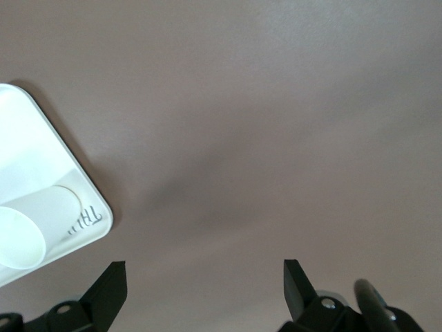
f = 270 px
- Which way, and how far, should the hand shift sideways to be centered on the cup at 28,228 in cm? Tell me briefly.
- Something like 21.1 centimeters left.
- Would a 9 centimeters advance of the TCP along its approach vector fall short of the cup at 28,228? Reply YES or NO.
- YES
